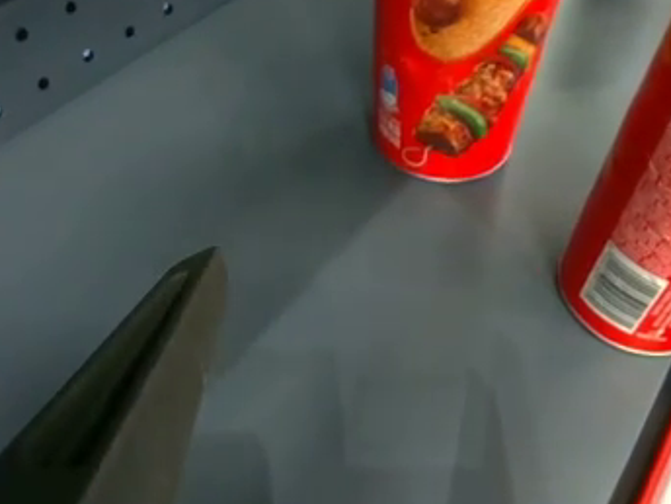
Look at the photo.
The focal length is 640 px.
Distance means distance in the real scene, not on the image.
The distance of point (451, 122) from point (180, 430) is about 7.6 inches.
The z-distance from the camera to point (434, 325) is 9.6 inches.
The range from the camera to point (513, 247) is 10.5 inches.
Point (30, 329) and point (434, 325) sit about 5.8 inches from each other.
